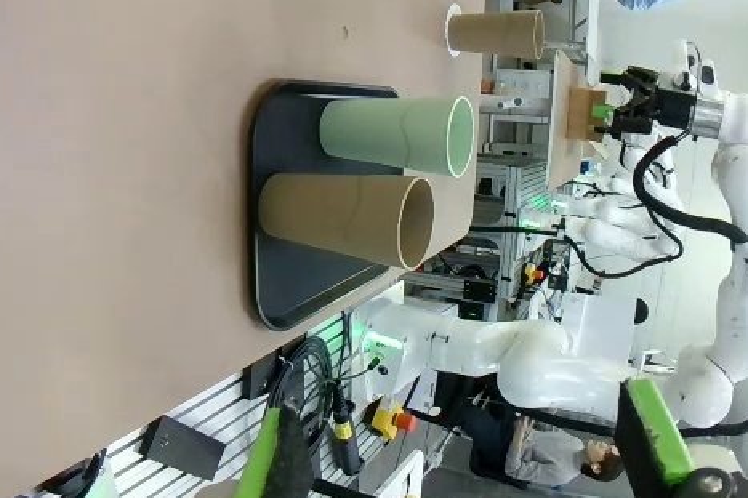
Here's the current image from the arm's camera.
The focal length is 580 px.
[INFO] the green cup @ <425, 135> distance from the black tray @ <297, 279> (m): 0.216
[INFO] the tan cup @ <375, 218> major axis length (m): 0.172
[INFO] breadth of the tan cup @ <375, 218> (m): 0.070
